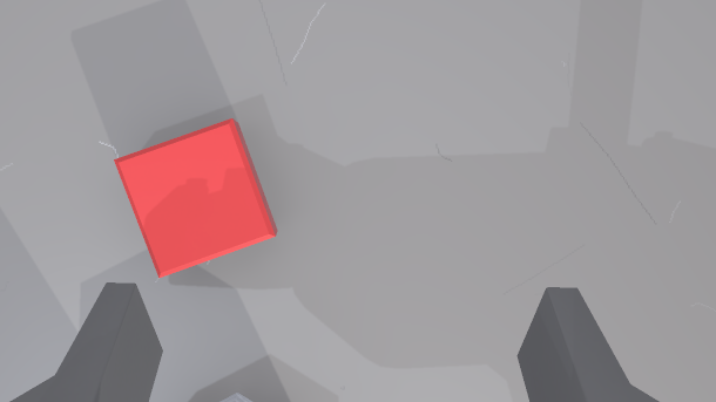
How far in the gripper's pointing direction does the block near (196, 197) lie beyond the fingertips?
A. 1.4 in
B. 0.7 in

A.

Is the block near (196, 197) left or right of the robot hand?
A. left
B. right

A.

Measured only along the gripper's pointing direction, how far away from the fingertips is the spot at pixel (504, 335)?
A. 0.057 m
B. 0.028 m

B.

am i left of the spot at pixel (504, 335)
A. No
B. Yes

B.

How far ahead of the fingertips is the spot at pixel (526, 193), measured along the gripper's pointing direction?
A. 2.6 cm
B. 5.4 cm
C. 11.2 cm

B.

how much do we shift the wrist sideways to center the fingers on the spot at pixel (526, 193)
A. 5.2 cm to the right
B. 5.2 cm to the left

A.

